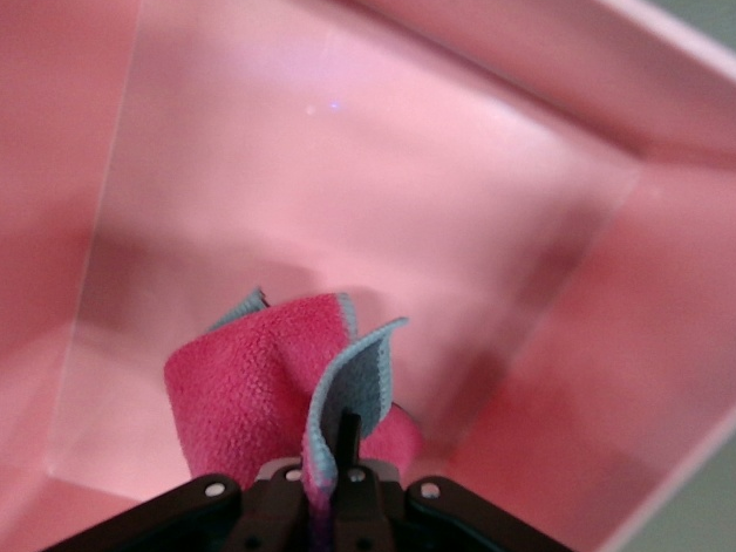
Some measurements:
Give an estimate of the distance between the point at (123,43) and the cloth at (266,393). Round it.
14 centimetres
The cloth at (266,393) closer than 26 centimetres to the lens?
yep
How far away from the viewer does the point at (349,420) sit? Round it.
15 centimetres
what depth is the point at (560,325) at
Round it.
22 centimetres
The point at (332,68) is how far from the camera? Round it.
18 centimetres
